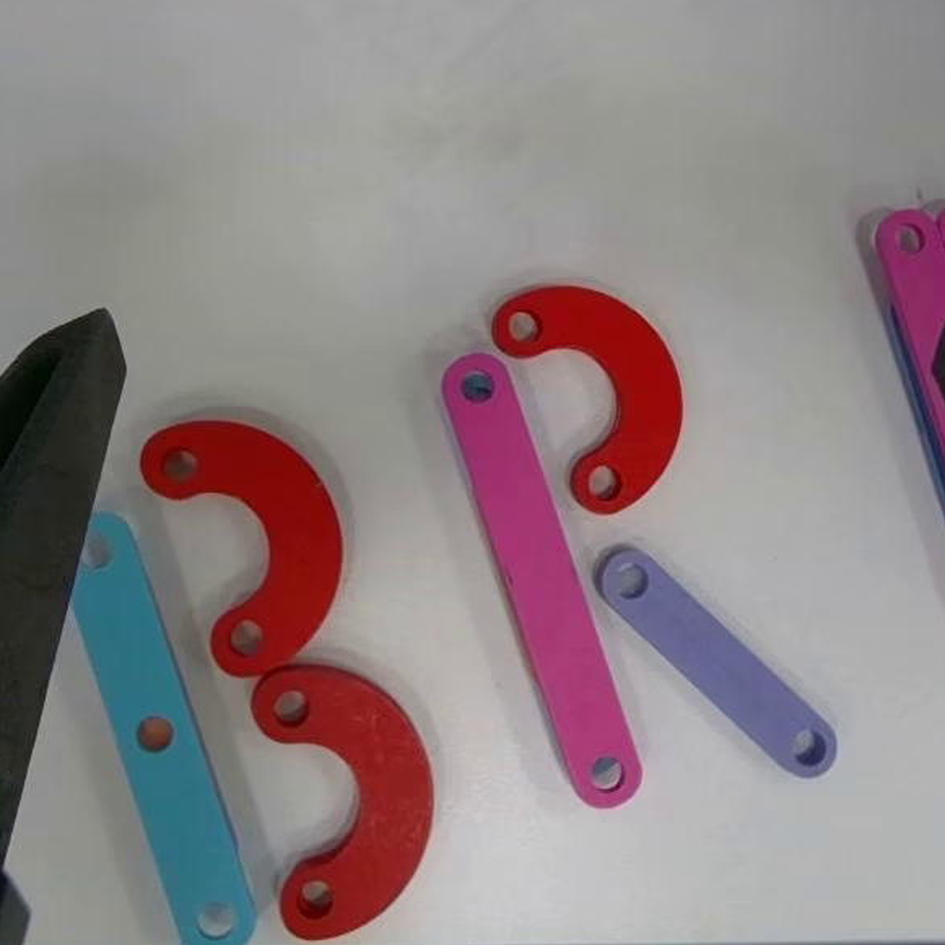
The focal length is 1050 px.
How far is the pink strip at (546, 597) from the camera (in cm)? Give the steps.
Actual size: about 13.1 cm
Edge pixels: (466, 357), (615, 804)
Size in pixels = sqrt((615 - 466)^2 + (804 - 357)^2) = 471 px
Depth = focal length * actual size / size in pixels = 1050 * 13.1 / 471 = 29.2 cm
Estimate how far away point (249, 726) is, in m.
0.287
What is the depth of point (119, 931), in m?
0.277
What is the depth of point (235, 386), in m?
0.298
